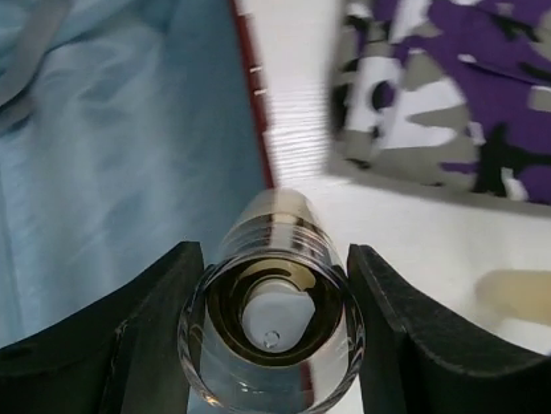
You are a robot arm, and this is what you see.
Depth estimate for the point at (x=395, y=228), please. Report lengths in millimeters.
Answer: I'd say 464 millimeters.
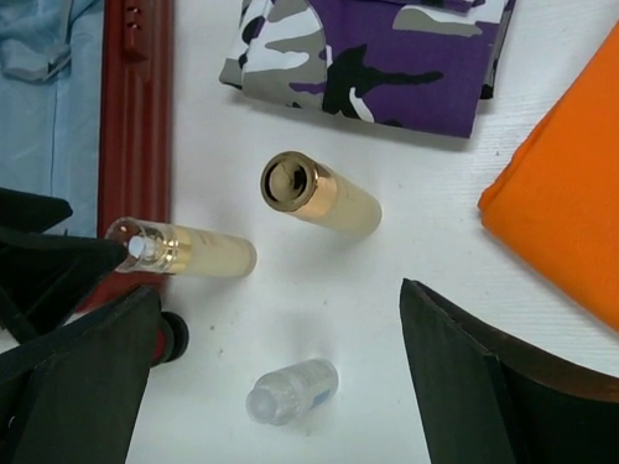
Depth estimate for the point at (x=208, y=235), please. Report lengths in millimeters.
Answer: I'd say 431 millimeters.
